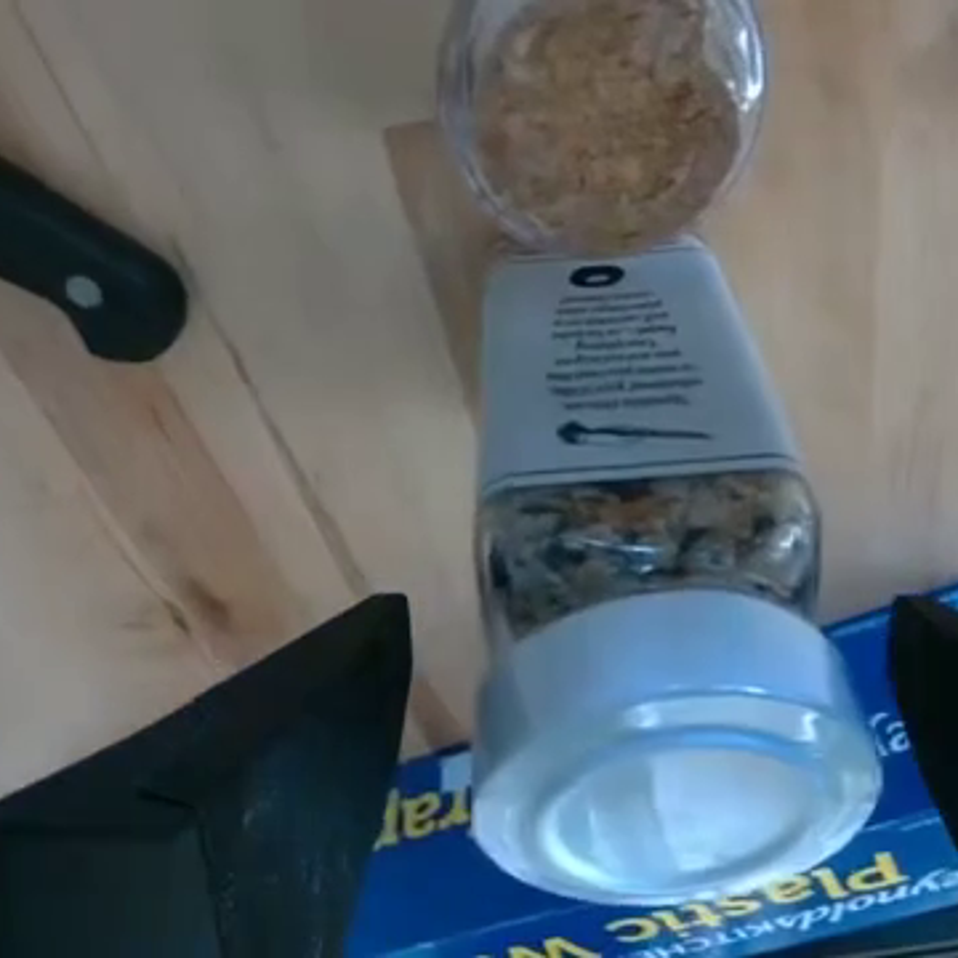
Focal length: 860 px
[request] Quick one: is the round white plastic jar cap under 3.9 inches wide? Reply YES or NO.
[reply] YES
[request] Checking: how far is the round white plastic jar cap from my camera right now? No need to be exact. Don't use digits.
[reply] three inches
